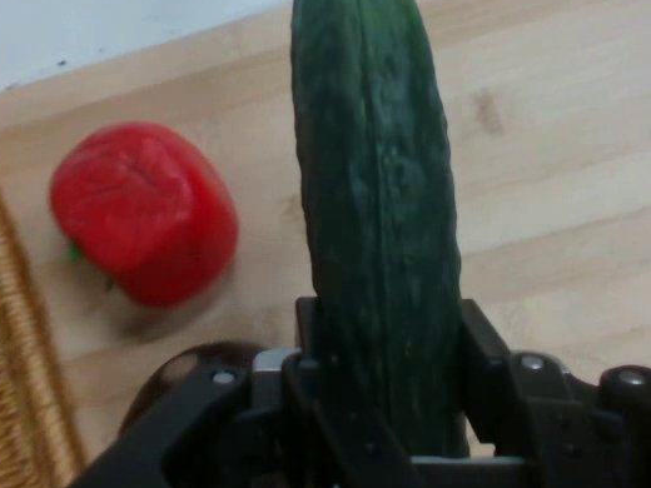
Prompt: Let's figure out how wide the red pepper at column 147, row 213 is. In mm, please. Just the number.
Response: 81

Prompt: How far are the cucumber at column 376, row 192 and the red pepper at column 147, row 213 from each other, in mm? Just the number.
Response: 168

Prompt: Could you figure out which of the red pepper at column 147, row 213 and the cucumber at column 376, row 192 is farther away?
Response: red pepper

